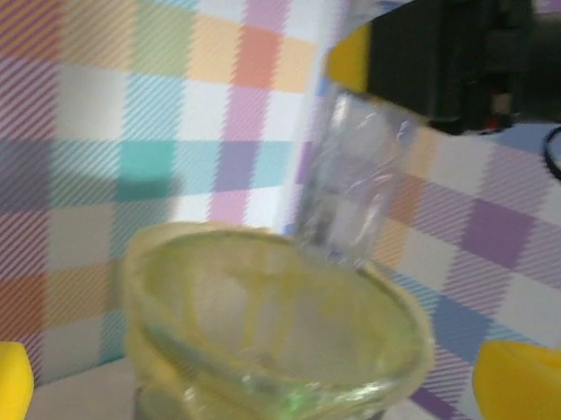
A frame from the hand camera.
When pixel (300,185) and pixel (254,301) are compared by distance to the camera, the closer is pixel (254,301).
Judging by eye, pixel (44,44) is 45 centimetres from the camera.
The distance from the camera to pixel (77,318) is 61 centimetres.
Pixel (273,79) is at a depth of 72 centimetres.
The distance from the camera to pixel (508,153) is 69 centimetres.
The scene depth at pixel (536,109) is 23 centimetres.
As the crow flies, pixel (273,79) to pixel (77,318) is 47 centimetres.
